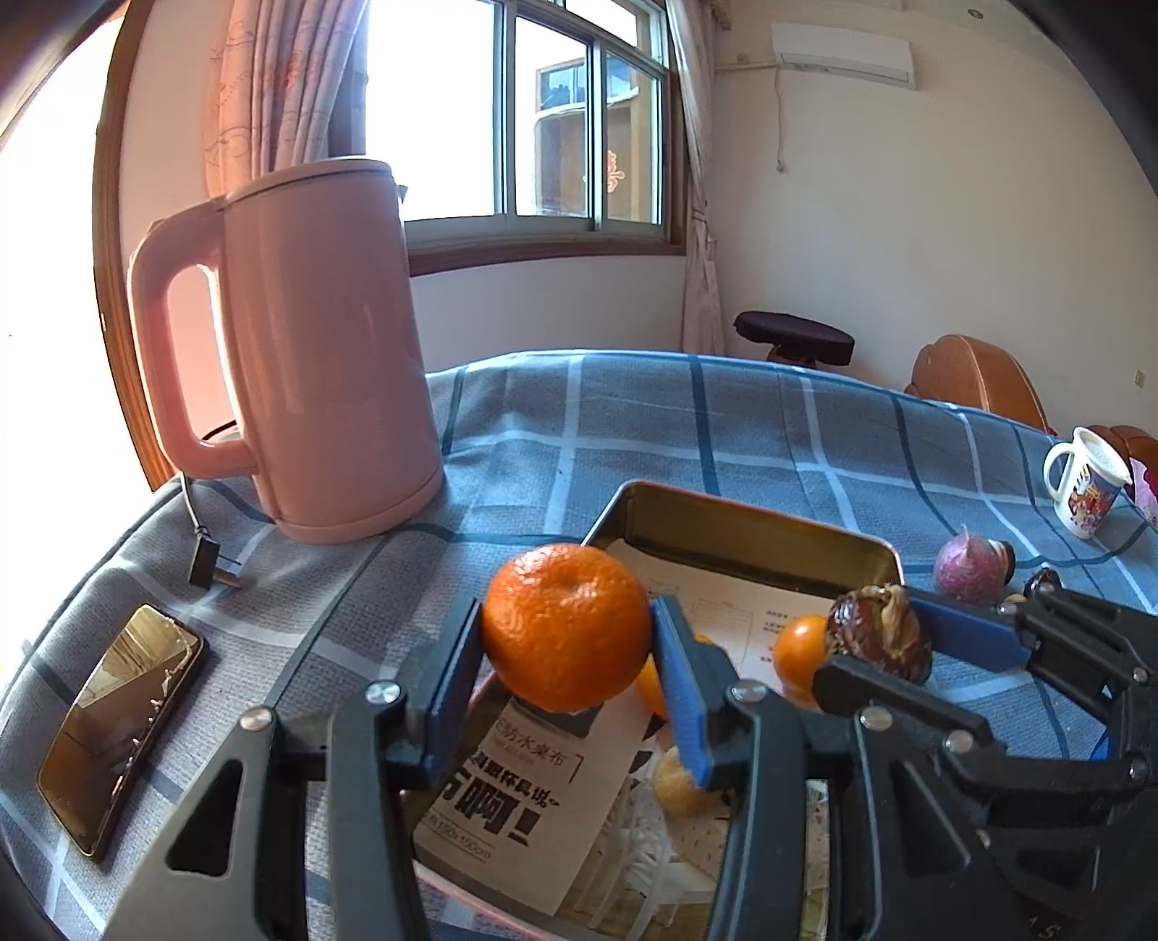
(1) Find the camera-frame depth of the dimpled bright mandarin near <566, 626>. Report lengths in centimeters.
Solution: The depth is 10.0 centimeters.
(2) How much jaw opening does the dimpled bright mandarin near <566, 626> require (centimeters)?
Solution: I'd put it at 4.3 centimeters.
